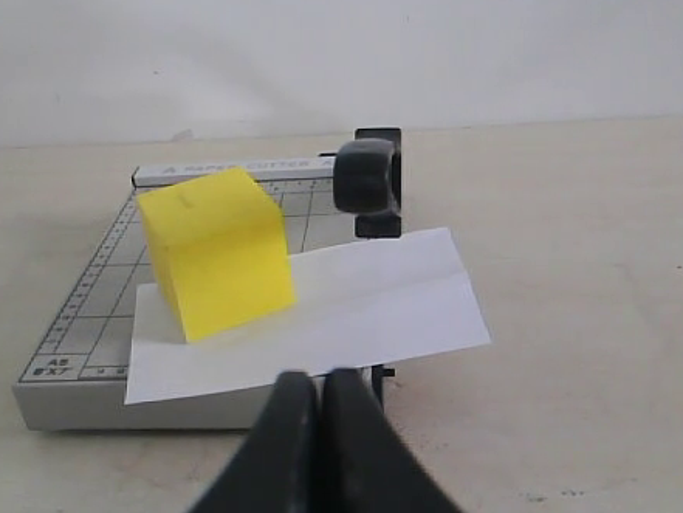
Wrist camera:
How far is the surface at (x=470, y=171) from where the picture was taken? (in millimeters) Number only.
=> 603
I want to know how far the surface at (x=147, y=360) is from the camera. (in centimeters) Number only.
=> 38.4
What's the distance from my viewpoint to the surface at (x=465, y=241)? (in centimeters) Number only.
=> 52.2
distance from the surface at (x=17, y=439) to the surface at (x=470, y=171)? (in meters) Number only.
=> 0.374
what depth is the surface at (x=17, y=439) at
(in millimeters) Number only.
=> 403
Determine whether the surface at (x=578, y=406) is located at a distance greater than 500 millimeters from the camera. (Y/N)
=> N
